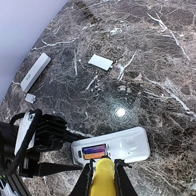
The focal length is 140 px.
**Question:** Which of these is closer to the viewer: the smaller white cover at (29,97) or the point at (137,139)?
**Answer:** The point at (137,139), by the look of it.

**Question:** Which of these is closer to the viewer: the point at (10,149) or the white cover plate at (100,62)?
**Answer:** The point at (10,149), by the look of it.

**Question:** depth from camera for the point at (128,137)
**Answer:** That's 18.2 cm.

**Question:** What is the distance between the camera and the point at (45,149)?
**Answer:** The point at (45,149) sits about 12.8 cm away.

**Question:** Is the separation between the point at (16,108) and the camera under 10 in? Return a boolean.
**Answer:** False

